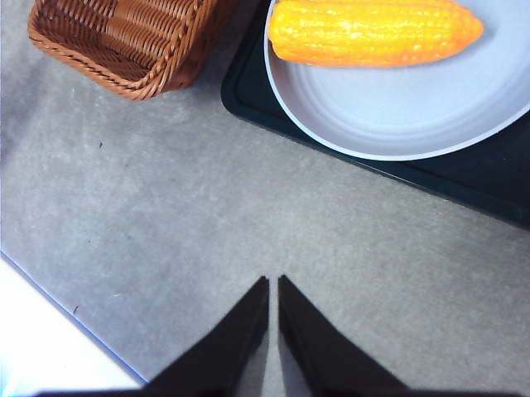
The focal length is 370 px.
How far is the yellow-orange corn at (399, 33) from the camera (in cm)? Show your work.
Physical size ≈ 13.5 cm
Edge pixels: (268, 33), (482, 33)
Size in pixels = 482 − 268 = 214 px
Depth = focal length × physical size / size in pixels = 370 × 13.5 / 214 = 23.3 cm
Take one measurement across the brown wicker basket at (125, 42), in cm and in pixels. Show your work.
Physical size ≈ 14.7 cm
Edge pixels: (40, 50), (210, 50)
Size in pixels = 210 − 40 = 170 px
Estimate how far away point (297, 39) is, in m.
0.253
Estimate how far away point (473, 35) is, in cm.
22.6
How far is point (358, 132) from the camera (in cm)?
26.3
